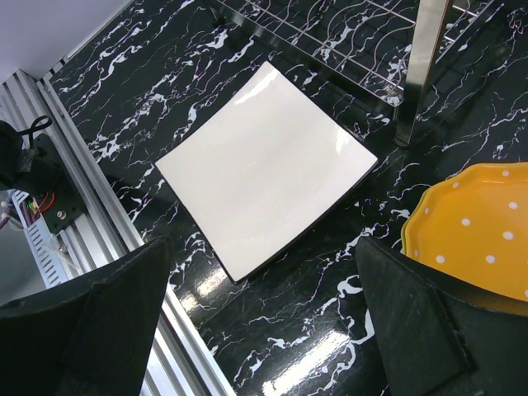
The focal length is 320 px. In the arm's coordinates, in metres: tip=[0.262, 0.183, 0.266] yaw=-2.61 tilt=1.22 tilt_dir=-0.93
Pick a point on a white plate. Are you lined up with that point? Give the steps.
White plate: at (261, 171)
Where the gripper would land if lowered straight down: (325, 286)
Gap right in the image ≈ -0.069 m
Gap up in the image ≈ 0.143 m
Image right, in the arm's axes = (cos(yaw), sin(yaw)) = (cos(-2.61), sin(-2.61)) = (-0.862, -0.507)
Image up, in the arm's axes = (-sin(yaw), cos(yaw)) = (0.507, -0.862)
Move = gap right · image right + gap up · image up = -0.069 · (-0.862, -0.507) + 0.143 · (0.507, -0.862) = (0.132, -0.088) m
Target = tip + move = (0.262, 0.183) + (0.132, -0.088) = (0.394, 0.095) m
Distance to move = √(0.132² + (-0.088)²) = 0.159 m
Lined up (within 0.02 m)? 0.159 ≥ 0.02, so no
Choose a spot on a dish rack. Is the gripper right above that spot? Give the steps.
Dish rack: at (361, 44)
Where the gripper would land if lowered straight down: (325, 286)
Gap right in the image ≈ 0.074 m
Gap up in the image ≈ 0.330 m
Image right, in the arm's axes = (cos(yaw), sin(yaw)) = (cos(-2.61), sin(-2.61)) = (-0.862, -0.507)
Image up, in the arm's axes = (-sin(yaw), cos(yaw)) = (0.507, -0.862)
Move = gap right · image right + gap up · image up = 0.074 · (-0.862, -0.507) + 0.330 · (0.507, -0.862) = (0.104, -0.322) m
Target = tip + move = (0.262, 0.183) + (0.104, -0.322) = (0.366, -0.139) m
Distance to move = √(0.104² + (-0.322)²) = 0.338 m
Lined up (within 0.02 m)? 0.338 ≥ 0.02, so no
